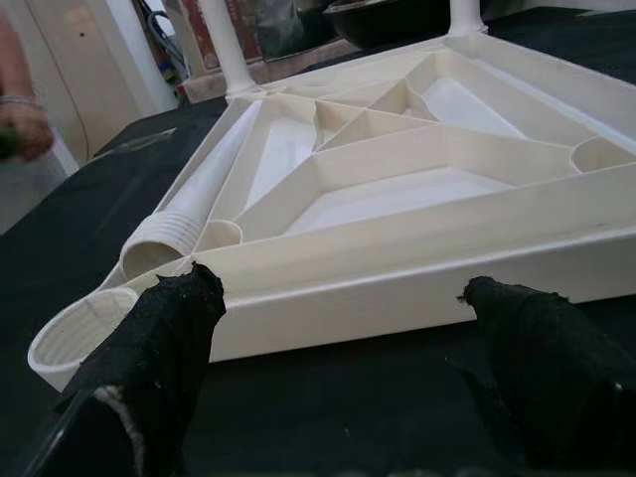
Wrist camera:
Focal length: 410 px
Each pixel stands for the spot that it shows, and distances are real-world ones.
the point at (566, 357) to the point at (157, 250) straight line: 7.8 in.
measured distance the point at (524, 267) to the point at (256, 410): 4.7 in.
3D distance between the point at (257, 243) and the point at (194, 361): 3.7 in.
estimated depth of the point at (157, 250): 8.5 in.
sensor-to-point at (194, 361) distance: 3.2 in.
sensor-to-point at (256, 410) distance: 6.6 in.
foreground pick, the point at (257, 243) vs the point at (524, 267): The point at (524, 267).
